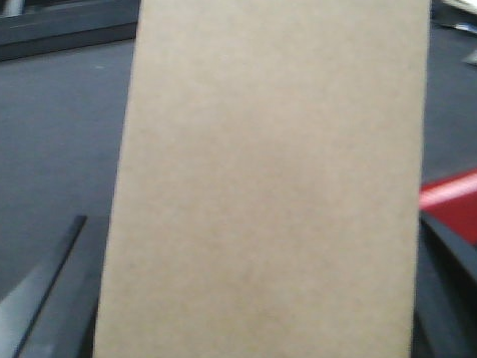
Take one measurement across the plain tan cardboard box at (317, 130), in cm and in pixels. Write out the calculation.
Real size ~ 5.0 cm
Edge pixels: (125, 119), (422, 136)
Size in the image = sqrt((422 - 125)**2 + (136 - 119)**2) = 297 px
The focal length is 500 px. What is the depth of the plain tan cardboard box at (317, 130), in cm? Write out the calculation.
Distance = focal length * real size / size in the image = 500 * 5.0 / 297 = 8.4 cm
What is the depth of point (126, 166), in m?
0.082
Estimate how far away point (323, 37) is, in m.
0.084
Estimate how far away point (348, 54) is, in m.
0.083
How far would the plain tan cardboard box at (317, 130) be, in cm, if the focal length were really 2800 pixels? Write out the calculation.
Distance = focal length * real size / size in the image = 2800 * 5.0 / 297 = 47.1 cm
